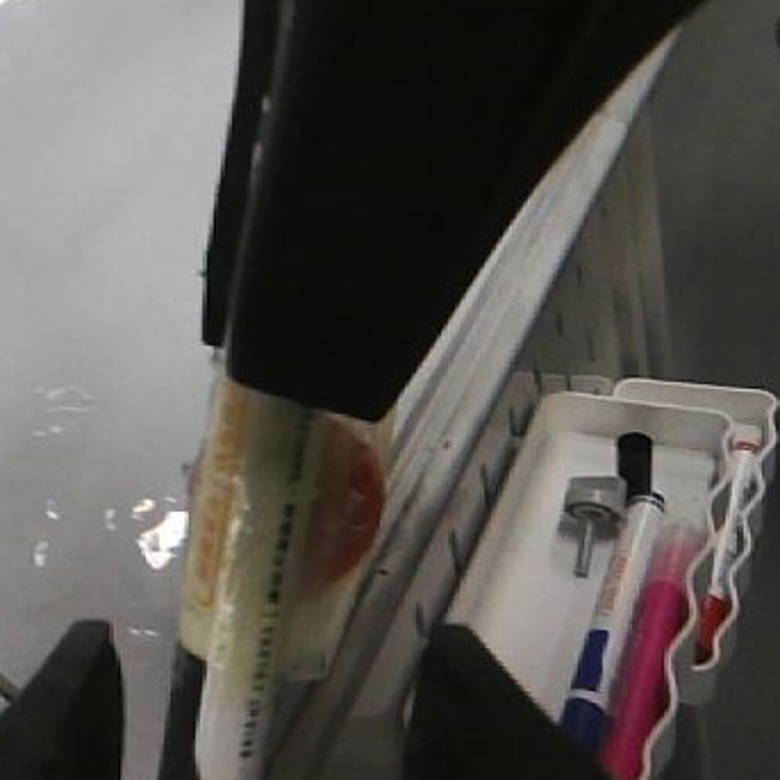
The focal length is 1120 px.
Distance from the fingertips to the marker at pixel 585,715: 32 cm.
